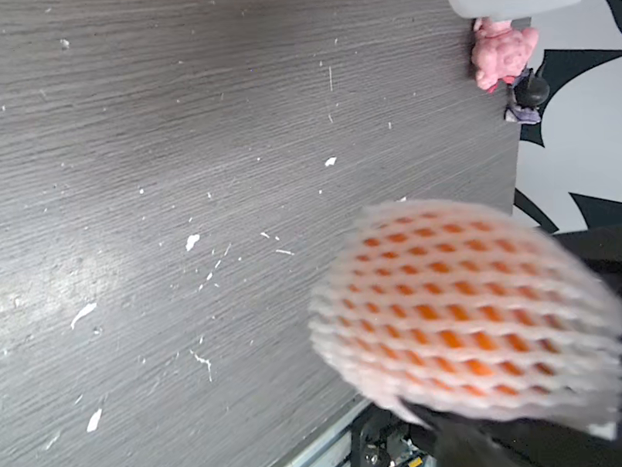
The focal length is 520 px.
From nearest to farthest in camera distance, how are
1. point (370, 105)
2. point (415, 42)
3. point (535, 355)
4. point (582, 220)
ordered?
point (535, 355)
point (370, 105)
point (415, 42)
point (582, 220)

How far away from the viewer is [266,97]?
0.324 metres

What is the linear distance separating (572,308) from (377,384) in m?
0.064

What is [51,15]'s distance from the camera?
0.649ft

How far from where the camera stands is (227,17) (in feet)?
0.923

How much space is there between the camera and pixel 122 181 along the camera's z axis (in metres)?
0.249

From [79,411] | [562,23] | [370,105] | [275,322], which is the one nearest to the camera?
[79,411]

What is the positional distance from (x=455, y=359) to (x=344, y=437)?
34.0 cm

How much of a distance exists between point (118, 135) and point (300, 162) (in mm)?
151

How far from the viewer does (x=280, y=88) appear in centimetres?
33.2

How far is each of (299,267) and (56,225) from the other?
0.656 feet

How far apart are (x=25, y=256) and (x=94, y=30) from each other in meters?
0.103

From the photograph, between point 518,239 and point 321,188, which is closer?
point 518,239

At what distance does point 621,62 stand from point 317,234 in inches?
18.66

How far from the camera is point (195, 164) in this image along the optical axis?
0.939 ft

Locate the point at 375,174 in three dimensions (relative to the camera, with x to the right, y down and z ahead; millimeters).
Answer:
(47, -47, 448)

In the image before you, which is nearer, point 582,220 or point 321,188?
point 321,188

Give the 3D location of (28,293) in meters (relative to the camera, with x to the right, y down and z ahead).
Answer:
(-0.130, 0.027, 0.220)

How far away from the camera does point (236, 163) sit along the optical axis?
31.4 cm

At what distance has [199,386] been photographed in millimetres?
333

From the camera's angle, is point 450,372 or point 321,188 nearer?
point 450,372

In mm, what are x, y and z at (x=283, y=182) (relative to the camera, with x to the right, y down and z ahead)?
(-21, -33, 354)

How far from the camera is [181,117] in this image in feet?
0.891
